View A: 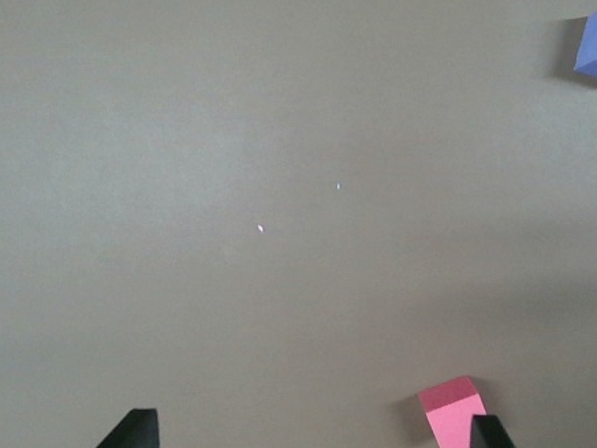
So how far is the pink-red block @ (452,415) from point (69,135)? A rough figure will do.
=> 52 cm
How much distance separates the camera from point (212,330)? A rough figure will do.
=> 62 cm
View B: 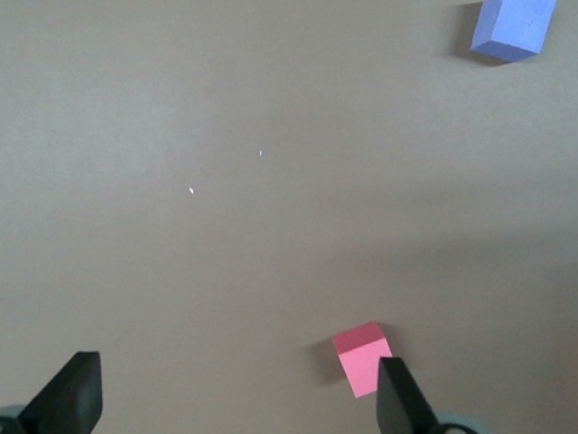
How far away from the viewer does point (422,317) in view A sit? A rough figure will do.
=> 60 cm
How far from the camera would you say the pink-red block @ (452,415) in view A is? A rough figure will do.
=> 55 cm
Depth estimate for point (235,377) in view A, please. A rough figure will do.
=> 62 cm
